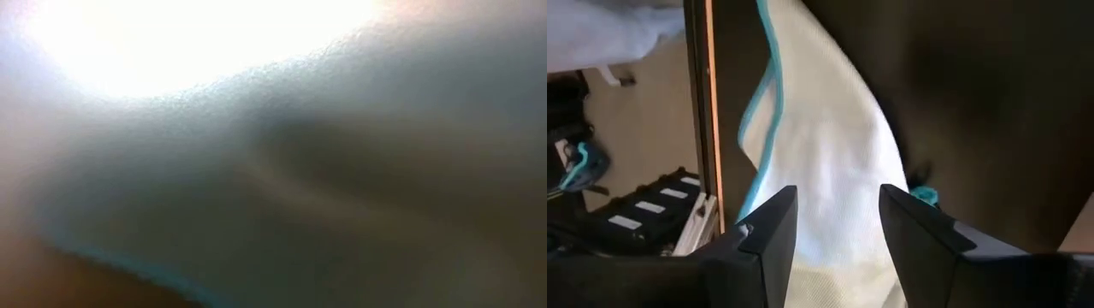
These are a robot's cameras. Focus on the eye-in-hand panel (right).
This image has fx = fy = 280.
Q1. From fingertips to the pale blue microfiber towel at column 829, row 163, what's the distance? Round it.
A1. 7 centimetres

